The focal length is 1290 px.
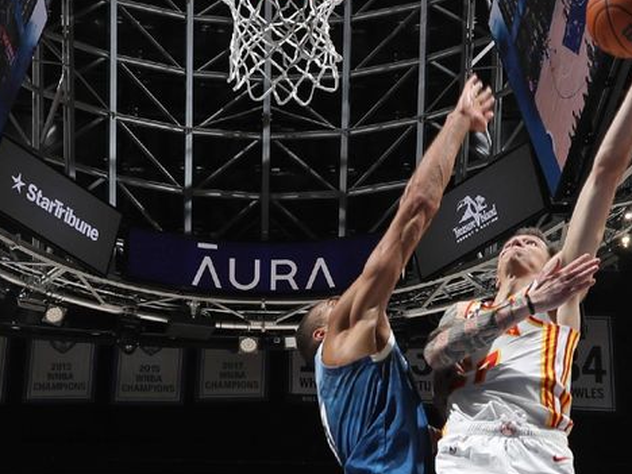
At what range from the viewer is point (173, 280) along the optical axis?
46.7ft

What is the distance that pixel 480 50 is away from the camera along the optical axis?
16205 mm

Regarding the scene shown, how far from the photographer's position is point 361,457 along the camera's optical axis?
4.16m

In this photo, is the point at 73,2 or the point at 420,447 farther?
the point at 73,2

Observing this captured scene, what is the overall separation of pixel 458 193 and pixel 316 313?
8.61 m

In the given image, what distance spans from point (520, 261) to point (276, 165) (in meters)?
13.5

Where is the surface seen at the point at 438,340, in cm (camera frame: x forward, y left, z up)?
(423, -40, -34)

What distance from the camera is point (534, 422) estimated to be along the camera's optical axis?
165 inches

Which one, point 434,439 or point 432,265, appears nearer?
point 434,439

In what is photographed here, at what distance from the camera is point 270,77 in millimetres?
15502

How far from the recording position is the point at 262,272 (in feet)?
47.3

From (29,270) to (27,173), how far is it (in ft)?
6.59

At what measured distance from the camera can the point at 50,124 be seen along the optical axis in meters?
14.6

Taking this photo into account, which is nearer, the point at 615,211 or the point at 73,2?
the point at 615,211

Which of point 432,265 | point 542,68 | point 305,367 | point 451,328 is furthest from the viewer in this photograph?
point 305,367

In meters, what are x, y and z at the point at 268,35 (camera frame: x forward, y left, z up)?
(14.13, 0.53, 2.19)

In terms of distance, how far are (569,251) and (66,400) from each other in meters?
14.7

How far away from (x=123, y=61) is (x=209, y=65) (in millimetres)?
1982

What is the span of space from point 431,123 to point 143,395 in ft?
19.1

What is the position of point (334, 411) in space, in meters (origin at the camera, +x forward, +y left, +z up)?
(4.32, -0.06, -0.59)

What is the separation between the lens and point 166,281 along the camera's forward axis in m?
14.2

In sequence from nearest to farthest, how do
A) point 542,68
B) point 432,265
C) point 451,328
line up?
1. point 451,328
2. point 542,68
3. point 432,265

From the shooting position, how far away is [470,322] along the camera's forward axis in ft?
13.5
